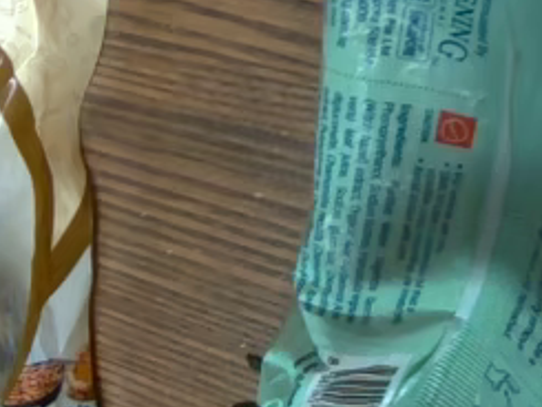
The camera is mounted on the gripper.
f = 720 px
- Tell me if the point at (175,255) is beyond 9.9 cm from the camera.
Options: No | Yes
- Yes
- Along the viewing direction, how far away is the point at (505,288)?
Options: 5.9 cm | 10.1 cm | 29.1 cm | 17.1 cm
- 10.1 cm
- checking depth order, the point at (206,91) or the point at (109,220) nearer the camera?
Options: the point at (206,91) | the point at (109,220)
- the point at (206,91)
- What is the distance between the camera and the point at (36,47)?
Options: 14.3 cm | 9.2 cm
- 14.3 cm
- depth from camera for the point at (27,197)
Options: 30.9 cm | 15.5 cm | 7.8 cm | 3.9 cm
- 15.5 cm
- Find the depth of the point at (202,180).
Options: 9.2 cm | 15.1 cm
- 15.1 cm
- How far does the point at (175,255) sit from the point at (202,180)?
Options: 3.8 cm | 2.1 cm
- 2.1 cm
